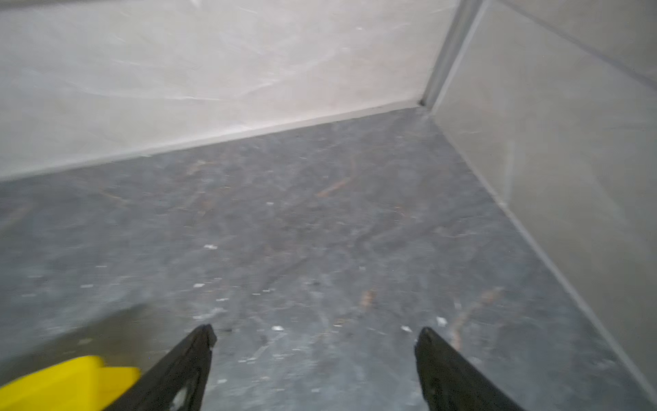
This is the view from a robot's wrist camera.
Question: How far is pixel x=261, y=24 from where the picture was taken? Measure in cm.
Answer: ~35.2 centimetres

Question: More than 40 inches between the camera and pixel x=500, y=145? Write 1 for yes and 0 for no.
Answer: 0

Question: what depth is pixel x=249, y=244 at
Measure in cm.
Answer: ~34.7 centimetres

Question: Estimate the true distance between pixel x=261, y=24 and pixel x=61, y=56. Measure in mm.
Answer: ~283 millimetres

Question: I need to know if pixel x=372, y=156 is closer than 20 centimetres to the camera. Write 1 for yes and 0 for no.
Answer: 0

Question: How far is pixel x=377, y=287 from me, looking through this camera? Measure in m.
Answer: ~0.315 metres

